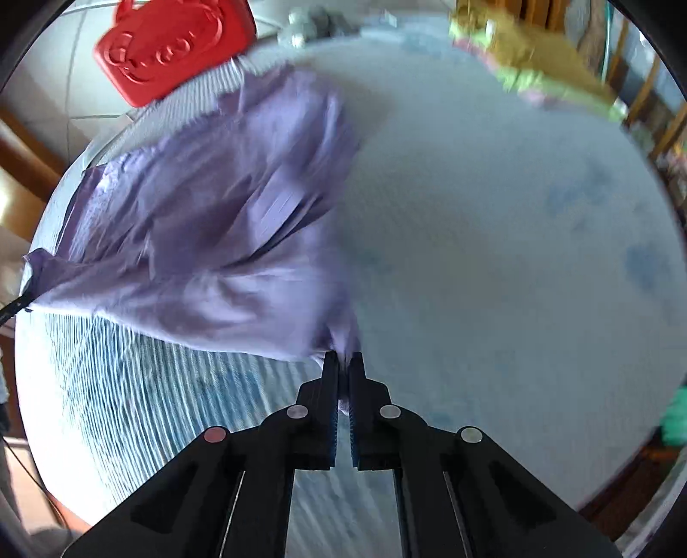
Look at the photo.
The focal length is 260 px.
1. Does pixel (x=319, y=82) or pixel (x=241, y=496) sit farther from the camera? Answer in a sentence.
Pixel (x=319, y=82) is further away.
2. In this picture, how far from the camera is pixel (x=262, y=190)? Answer in a sentence.
The depth is 18.6 centimeters.
3. Please tell me the depth of pixel (x=335, y=293) as seen from the camera. Tell me briefly.
Roughly 15.7 centimeters from the viewpoint.
4. If you stretched a string from pixel (x=319, y=82) straight to pixel (x=199, y=210), how long would it be? Answer in a sentence.
That's roughly 19.5 centimeters.
5. Find the distance between pixel (x=515, y=316) and pixel (x=241, y=496). Tell me briefly.
Approximately 16.5 centimeters.
6. Tell me how far it is between pixel (x=523, y=335) and pixel (x=335, y=293). Answer in a sentence.
It comes to 12.1 centimeters.
7. Is it the case that pixel (x=199, y=210) is closer to the camera than pixel (x=523, y=335)?
no
8. Report the depth value at pixel (x=515, y=316). Tell me briefly.
Roughly 13.8 centimeters.
